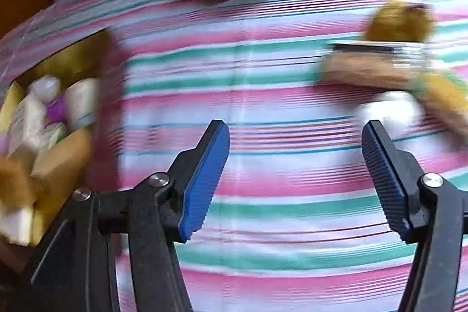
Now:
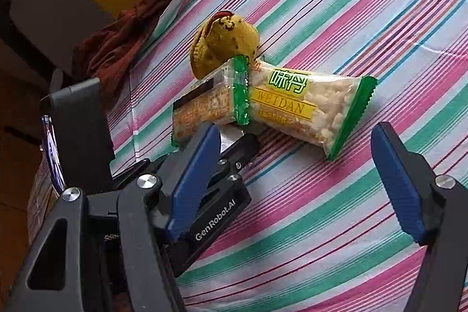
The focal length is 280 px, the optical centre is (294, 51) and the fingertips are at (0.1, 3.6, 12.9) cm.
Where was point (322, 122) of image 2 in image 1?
out of view
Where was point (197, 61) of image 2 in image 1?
[382, 24]
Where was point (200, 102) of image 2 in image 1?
[377, 59]
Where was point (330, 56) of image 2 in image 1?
out of view
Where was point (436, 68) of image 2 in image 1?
out of view
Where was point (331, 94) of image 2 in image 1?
out of view
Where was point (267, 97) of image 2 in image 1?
[441, 84]
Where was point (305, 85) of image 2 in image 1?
out of view
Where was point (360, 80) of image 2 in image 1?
out of view
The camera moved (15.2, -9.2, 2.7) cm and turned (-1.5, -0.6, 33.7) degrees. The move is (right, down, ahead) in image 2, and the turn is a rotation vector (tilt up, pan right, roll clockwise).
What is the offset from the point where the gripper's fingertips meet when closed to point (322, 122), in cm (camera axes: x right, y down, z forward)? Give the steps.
Match in image 1: out of view, so can't triangulate
Depth ≈ 17.9 cm
Right of the camera ≈ 1.8 cm
Down from the camera ≈ 4.7 cm
From the fingertips = (right, down, depth) − fingertips = (1.8, 4.7, 17.9) − (0.1, 3.6, 12.9) = (1.7, 1.1, 5.0) cm
Between the fingers? no
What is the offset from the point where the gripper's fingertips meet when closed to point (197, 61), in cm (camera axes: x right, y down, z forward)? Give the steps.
Match in image 1: (382, 24)
Lens distortion: small
With the camera's turn undone = (382, 24) rotated by (1.5, 0.6, -33.7) degrees = (353, -29)
Parallax in x = 353 − 197 = 156 px
Pixels from centre = 353 − 294 = 59 px
Depth = (focal length × move right − pixels from centre × move ahead) ÷ parallax = (280 × 15.2 − 59 × 2.7) ÷ 156 = (4256 − 159.3) ÷ 156 = 4096.7 ÷ 156 = 26.3 cm
Right of the camera ≈ -9.6 cm
Down from the camera ≈ 1.0 cm
From the fingertips = (right, down, depth) − fingertips = (-9.6, 1.0, 26.3) − (0.1, 3.6, 12.9) = (-9.7, -2.6, 13.4) cm
Between the fingers? no
